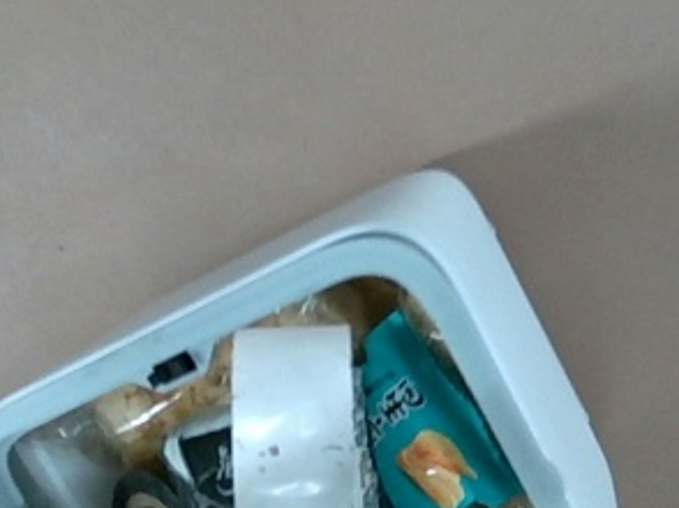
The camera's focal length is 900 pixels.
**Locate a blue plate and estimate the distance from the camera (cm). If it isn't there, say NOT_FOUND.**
NOT_FOUND

**Range to the wrapper @ (421,451), in cm? If it isn't there, say NOT_FOUND.**
23.5cm.

